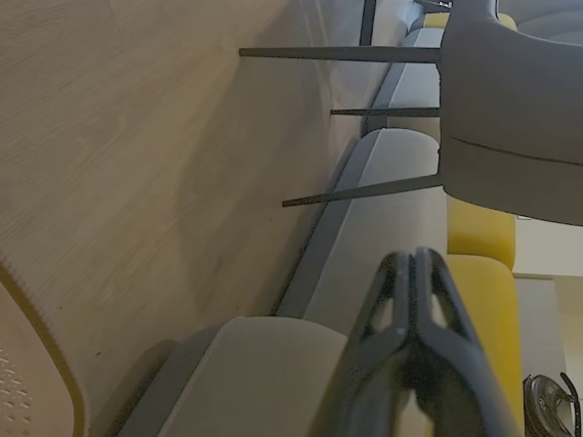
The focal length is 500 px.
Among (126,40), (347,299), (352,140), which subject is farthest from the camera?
(352,140)

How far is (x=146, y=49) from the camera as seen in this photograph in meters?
0.820

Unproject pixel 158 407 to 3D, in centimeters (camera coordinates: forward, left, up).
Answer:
(72.4, 16.9, -24.8)

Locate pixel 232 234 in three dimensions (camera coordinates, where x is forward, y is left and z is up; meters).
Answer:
(1.088, 0.116, -0.031)

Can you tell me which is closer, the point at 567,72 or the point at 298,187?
the point at 567,72

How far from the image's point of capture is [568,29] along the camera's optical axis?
10.238 feet

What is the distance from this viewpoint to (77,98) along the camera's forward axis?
705 mm

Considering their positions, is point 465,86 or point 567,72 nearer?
point 567,72

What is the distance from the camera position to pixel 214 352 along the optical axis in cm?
77.1

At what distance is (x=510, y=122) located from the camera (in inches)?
36.85

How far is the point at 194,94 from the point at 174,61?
0.230 feet

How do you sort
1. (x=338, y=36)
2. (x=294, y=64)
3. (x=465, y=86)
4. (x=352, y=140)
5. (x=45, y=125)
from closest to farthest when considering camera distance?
(x=45, y=125) → (x=465, y=86) → (x=294, y=64) → (x=338, y=36) → (x=352, y=140)

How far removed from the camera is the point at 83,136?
72.1 cm

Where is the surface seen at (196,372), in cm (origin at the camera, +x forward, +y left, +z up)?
(75.1, 12.6, -21.2)

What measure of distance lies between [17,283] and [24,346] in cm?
6.7

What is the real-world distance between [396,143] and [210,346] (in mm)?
1224

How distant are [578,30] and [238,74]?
312.2cm

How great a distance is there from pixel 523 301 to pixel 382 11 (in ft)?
5.144

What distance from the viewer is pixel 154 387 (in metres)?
0.766

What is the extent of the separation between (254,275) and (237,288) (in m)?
0.078

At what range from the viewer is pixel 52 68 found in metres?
0.670

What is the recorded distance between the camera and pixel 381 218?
1.423 metres

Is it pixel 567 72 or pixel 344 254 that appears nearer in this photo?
pixel 567 72
